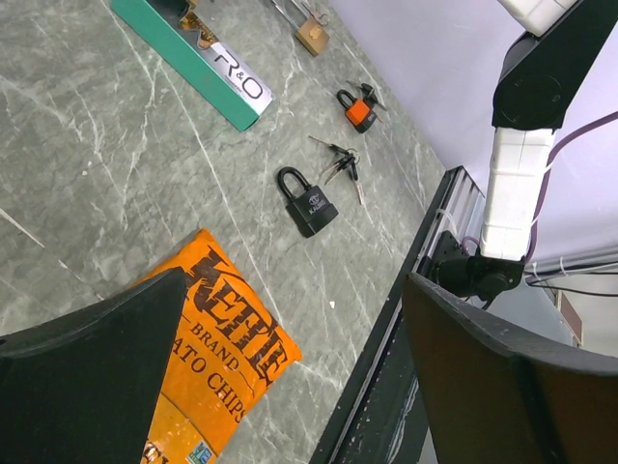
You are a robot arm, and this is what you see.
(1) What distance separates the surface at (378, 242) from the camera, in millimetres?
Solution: 562 mm.
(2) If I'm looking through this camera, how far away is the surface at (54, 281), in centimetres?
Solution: 30.1 cm.
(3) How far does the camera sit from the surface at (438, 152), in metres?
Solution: 0.791 m.
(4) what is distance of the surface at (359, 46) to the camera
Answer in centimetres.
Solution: 67.4 cm.
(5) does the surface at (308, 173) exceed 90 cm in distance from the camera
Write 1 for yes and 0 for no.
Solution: 0
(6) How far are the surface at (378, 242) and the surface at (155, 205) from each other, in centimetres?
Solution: 32.1 cm.
